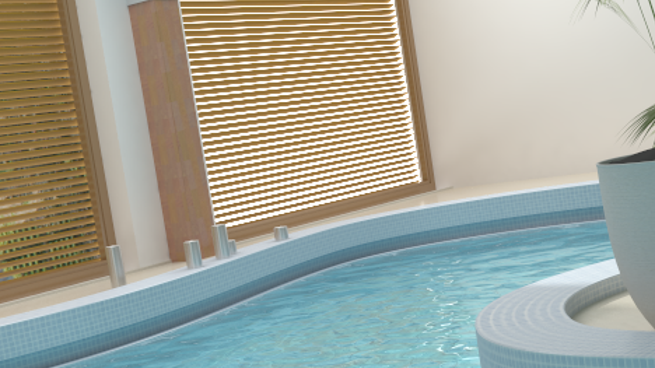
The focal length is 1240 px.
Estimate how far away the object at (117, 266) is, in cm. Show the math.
Edge pixels: (112, 244), (119, 286)
Physical span ≈ 31.1 cm
Span in the image = √((119 − 112)² + (286 − 244)²) = 43 px
Distance = focal length × physical span ÷ span in the image = 1240 × 31.1 ÷ 43 = 896.8 cm
